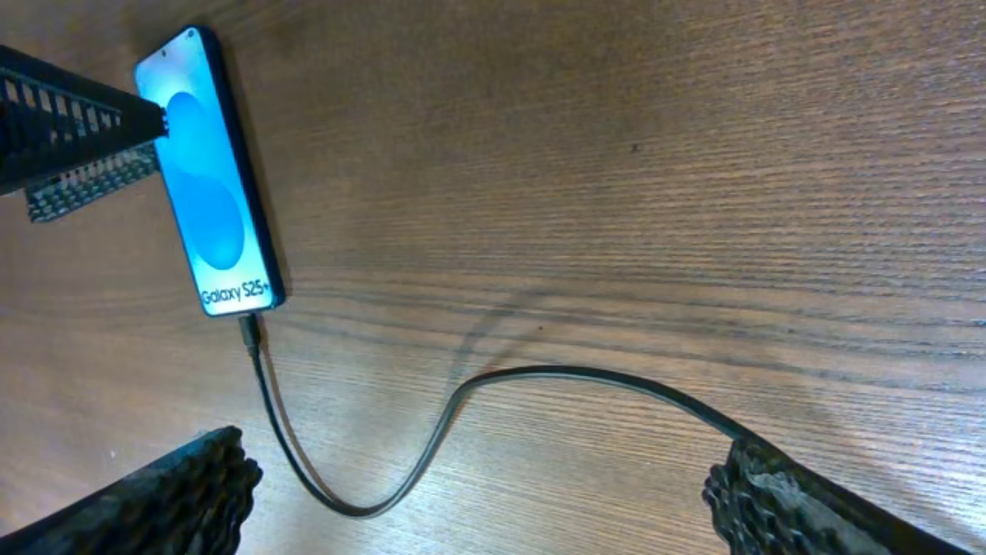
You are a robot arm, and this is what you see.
Q: Which horizontal and vertical shift centers the end effector on the phone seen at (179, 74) (centimetres)?
A: left: 17.8 centimeters, up: 5.8 centimeters
Q: From the fingertips, how far forward (along the gripper axis) is the phone (centimetres)?
A: approx. 23.1 centimeters
